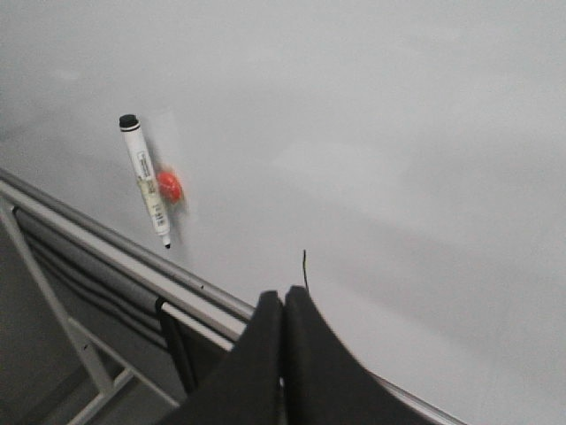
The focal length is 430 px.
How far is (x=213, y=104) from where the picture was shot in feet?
0.985

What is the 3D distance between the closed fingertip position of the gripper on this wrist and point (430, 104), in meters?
0.138

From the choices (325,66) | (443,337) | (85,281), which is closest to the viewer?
(325,66)

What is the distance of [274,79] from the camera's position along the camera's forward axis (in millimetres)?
255

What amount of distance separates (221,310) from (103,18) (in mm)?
311

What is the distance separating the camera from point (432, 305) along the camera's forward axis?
27.6cm

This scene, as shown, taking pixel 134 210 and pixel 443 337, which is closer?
pixel 443 337

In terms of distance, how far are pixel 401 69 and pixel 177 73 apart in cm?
16.6

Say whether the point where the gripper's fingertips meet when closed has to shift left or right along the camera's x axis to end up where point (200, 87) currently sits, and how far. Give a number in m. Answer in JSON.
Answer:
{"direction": "left", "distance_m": 0.060}

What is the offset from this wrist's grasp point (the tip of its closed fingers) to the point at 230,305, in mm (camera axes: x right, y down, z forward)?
(-58, 72, 325)

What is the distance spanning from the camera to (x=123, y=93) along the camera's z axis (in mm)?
360

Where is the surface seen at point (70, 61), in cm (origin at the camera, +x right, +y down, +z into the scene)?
(-18.9, -12.4, 38.2)

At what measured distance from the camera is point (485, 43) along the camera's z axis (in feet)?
0.590

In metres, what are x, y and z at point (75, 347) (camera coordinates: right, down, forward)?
(-0.531, 0.362, 1.099)

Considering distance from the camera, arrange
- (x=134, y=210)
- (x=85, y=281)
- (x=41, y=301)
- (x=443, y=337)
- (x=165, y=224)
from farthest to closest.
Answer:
(x=41, y=301), (x=85, y=281), (x=134, y=210), (x=165, y=224), (x=443, y=337)

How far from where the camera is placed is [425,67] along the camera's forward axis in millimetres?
200

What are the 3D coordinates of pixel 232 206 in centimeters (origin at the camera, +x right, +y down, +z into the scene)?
(-4.4, 0.3, 35.1)

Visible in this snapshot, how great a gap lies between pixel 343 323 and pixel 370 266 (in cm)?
7.6

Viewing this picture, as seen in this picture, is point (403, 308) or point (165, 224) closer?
point (403, 308)

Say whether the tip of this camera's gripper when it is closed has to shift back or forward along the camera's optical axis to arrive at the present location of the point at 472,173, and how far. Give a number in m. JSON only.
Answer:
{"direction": "forward", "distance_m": 0.097}

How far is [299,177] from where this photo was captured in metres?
0.287

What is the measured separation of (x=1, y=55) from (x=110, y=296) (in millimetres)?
374

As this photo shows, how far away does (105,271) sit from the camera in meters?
0.644

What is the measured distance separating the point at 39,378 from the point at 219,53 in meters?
1.243

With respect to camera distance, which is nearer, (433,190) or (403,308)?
(433,190)

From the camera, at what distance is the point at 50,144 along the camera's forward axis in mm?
505

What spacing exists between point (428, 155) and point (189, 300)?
0.368m
